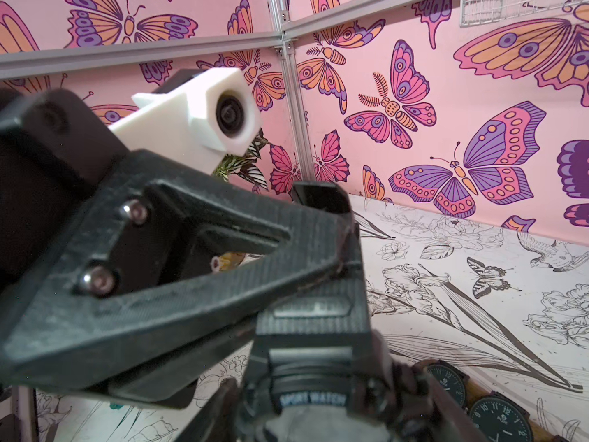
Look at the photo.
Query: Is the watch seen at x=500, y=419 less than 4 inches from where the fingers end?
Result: No
